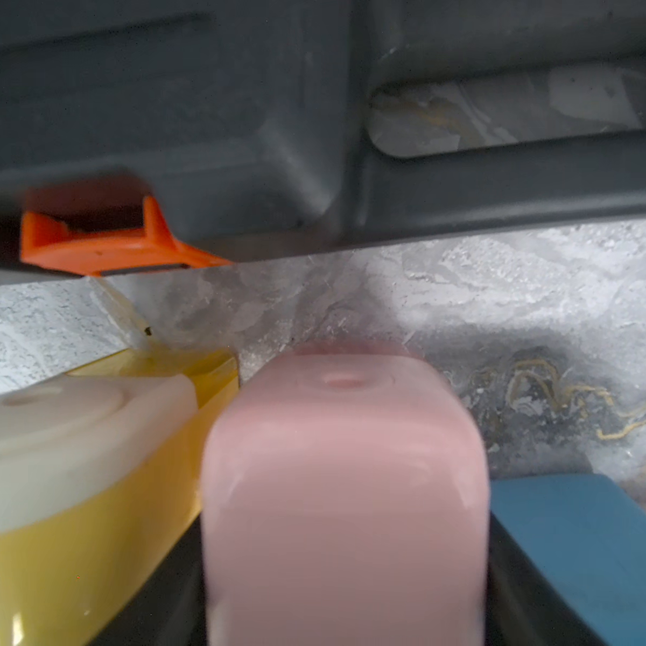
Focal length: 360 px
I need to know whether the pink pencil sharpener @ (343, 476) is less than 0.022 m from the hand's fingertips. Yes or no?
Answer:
no
